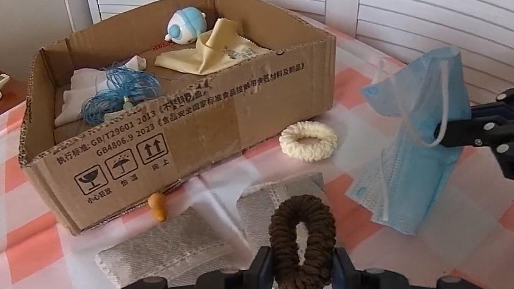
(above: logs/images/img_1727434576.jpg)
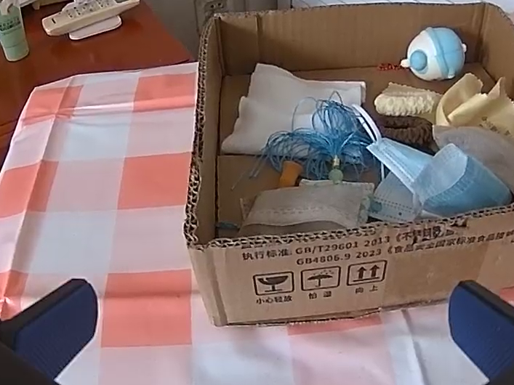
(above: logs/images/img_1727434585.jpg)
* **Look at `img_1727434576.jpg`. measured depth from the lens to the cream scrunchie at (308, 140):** 30 centimeters
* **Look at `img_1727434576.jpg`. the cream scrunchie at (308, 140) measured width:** 5 centimeters
